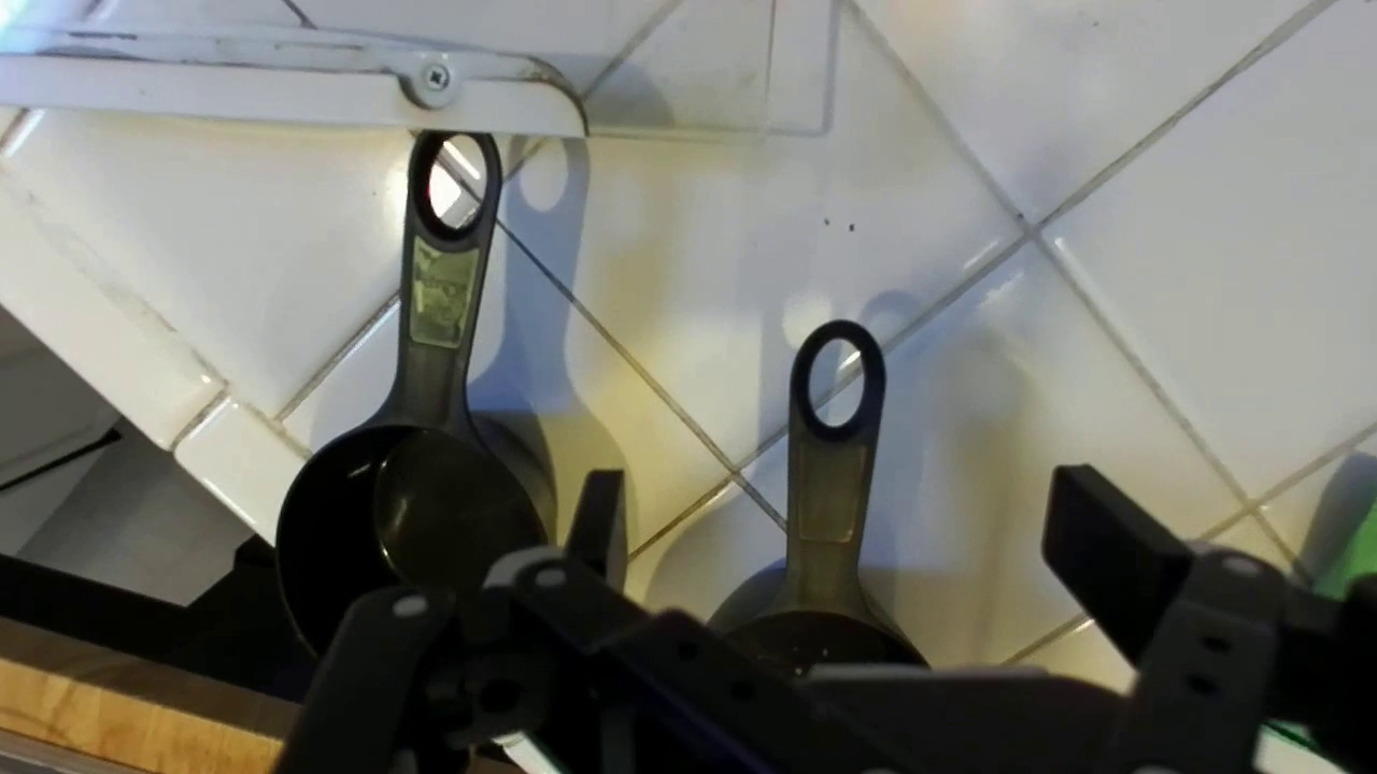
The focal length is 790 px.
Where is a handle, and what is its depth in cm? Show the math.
Pixel: (442, 248)
Edge pixels: (402, 278), (482, 286)
Size in pixels = √((482 − 402)² + (286 − 278)²) = 80 px
Actual size ≈ 2.0 cm
Distance = focal length × actual size / size in pixels = 790 × 2.0 / 80 = 19.8 cm
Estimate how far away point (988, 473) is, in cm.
23.6
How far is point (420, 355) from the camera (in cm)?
19.8
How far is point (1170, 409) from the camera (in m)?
0.225
